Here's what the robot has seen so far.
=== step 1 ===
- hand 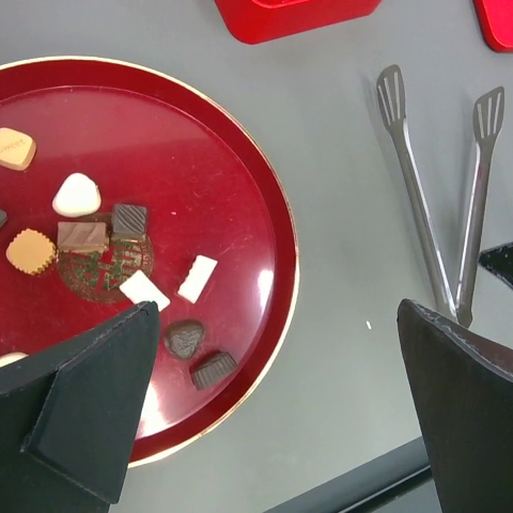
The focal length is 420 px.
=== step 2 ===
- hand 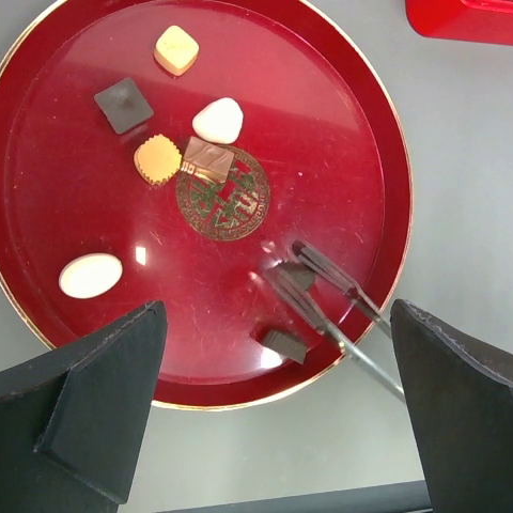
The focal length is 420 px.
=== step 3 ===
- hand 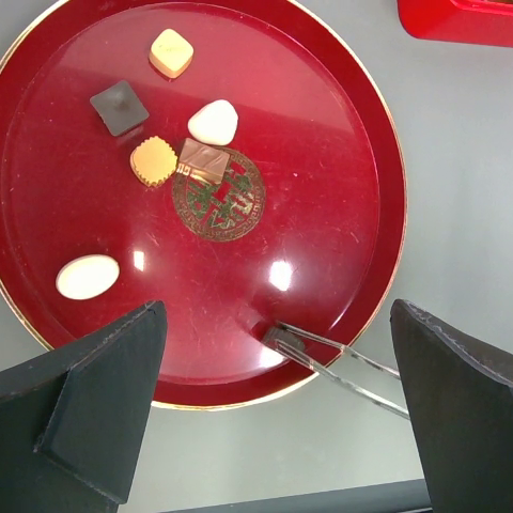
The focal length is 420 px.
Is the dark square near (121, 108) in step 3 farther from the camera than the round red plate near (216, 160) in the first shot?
No.

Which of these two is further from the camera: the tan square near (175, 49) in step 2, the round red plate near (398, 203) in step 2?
The round red plate.

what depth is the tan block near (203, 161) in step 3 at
29.8 centimetres.

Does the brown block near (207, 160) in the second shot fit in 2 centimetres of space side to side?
No.

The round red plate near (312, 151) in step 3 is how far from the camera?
33.6 centimetres.

